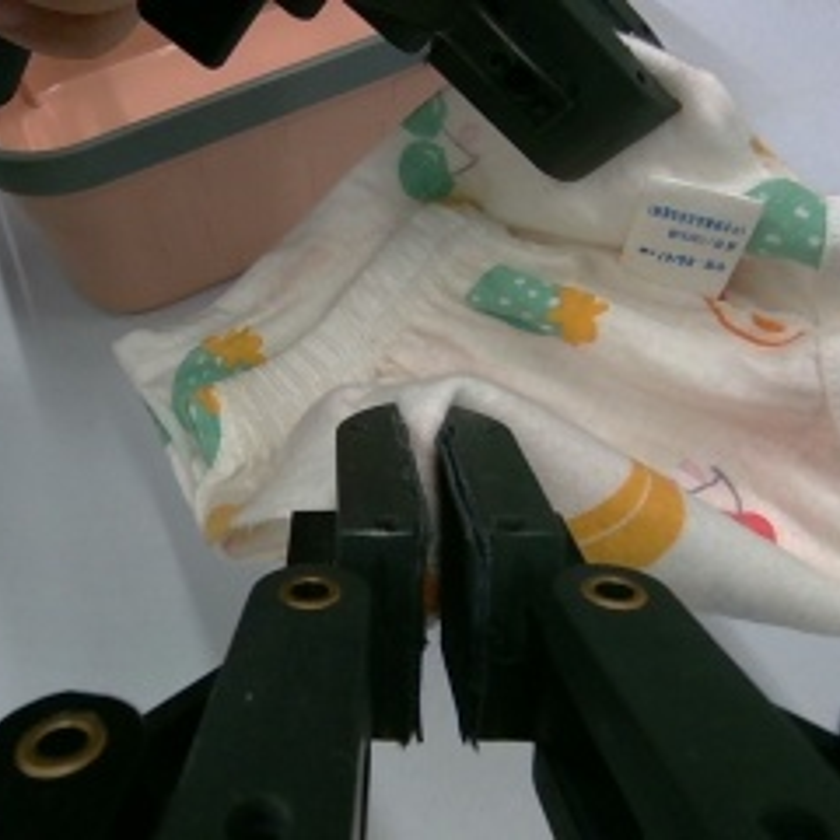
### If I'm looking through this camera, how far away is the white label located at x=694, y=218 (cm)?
12.5cm.

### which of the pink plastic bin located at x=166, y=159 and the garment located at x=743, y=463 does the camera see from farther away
The pink plastic bin.

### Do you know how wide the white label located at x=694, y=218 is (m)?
0.017m.

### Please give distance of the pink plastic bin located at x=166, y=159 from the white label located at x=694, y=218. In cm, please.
17.8cm.

